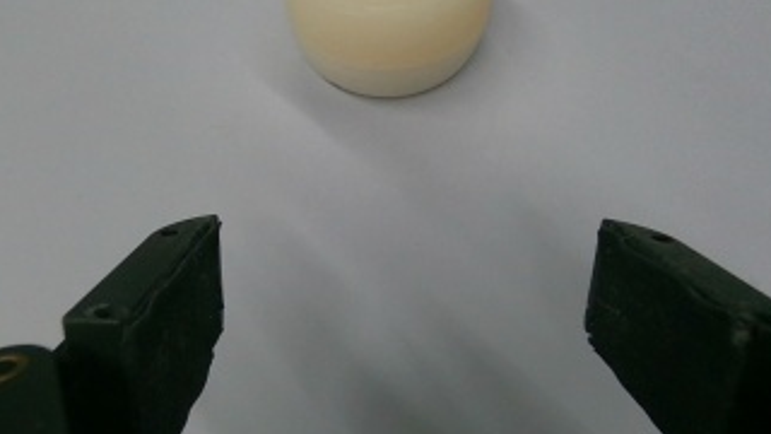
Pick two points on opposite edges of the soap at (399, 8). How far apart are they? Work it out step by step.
Real span ≈ 6.1 cm
Endpoints: (287, 8), (490, 8)
Span in pixels = 490 − 287 = 203 px
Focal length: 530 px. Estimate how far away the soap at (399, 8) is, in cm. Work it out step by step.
Distance = focal length × real span ÷ span in pixels = 530 × 6.1 ÷ 203 = 15.9 cm
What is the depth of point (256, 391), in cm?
13.0
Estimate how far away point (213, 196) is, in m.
0.159
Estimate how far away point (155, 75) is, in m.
0.186
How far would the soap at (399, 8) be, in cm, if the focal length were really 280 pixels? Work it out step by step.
Distance = focal length × real span ÷ span in pixels = 280 × 6.1 ÷ 203 = 8.4 cm
